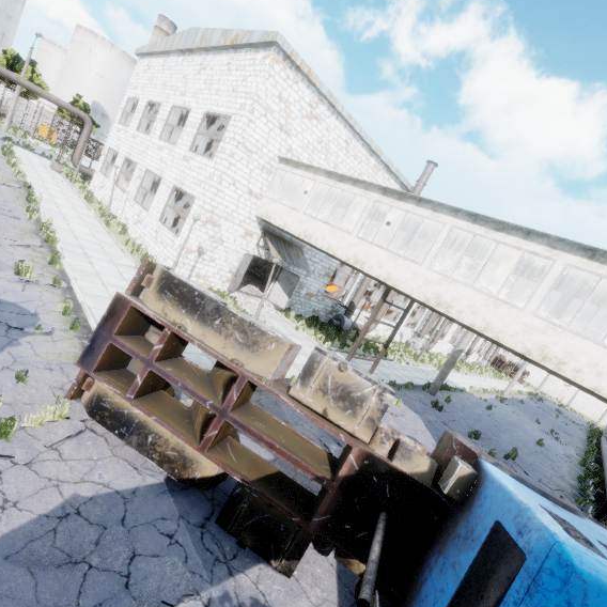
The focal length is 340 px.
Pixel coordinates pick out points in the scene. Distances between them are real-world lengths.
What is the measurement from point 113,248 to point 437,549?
17040 millimetres

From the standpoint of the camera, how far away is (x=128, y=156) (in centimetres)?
2344

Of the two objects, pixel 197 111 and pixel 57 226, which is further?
pixel 197 111

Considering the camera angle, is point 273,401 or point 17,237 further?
point 17,237

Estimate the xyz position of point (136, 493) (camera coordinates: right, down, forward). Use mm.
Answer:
(-2495, 2831, 5049)

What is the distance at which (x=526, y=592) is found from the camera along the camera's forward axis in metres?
2.72

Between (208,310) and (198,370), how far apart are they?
1301 mm

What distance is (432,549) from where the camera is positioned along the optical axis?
4350 millimetres

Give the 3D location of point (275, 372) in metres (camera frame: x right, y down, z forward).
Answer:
(-0.47, 1.14, 5.62)

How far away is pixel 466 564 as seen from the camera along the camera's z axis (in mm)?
3511

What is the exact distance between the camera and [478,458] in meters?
4.55

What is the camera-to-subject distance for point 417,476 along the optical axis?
4.80m

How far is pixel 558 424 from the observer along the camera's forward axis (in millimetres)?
36790

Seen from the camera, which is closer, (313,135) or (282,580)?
(282,580)

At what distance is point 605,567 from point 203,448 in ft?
15.1

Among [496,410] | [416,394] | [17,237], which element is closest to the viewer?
[17,237]

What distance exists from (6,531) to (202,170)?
15.5 metres

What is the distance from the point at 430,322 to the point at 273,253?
22627 mm

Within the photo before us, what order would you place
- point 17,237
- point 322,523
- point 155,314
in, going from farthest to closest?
point 17,237, point 155,314, point 322,523

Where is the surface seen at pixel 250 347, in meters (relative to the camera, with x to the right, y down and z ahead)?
(-0.84, 0.71, 5.43)

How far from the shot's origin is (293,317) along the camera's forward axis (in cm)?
2141

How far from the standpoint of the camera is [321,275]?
74.1ft

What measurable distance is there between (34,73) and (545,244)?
79.3 m
